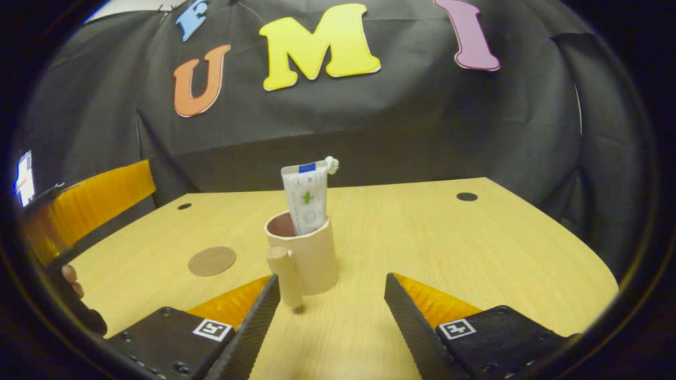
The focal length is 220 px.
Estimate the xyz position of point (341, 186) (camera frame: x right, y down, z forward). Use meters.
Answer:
(0.009, -0.013, 0.653)

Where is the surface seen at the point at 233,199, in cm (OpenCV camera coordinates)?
(-33.6, 3.7, 63.6)

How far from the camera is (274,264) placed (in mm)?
182

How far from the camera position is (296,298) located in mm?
199

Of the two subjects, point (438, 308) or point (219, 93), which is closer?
point (438, 308)

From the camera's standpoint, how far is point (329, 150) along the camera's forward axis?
0.598 meters

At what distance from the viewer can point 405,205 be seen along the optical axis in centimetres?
48.0

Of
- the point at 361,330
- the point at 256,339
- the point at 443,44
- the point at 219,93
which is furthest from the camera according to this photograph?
the point at 219,93

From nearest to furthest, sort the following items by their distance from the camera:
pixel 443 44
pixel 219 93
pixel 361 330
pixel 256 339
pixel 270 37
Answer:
pixel 256 339
pixel 361 330
pixel 443 44
pixel 270 37
pixel 219 93

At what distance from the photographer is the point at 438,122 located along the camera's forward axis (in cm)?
51.4

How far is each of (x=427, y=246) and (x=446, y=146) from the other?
37.3 centimetres

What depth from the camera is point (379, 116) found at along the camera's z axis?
1.752 ft

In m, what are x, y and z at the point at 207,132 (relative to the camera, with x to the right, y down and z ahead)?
(-0.454, -0.223, 0.619)

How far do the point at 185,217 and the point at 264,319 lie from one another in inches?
23.40

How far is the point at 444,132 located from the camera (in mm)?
523

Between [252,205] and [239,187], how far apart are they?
16.5 centimetres

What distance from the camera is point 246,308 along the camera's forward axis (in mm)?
93

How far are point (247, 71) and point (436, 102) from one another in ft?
1.919

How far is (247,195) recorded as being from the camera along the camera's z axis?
2.166ft

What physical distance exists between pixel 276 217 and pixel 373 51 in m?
0.543

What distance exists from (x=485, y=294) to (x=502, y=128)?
0.551 m

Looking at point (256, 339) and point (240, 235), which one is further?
point (240, 235)

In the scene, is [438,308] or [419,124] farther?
[419,124]
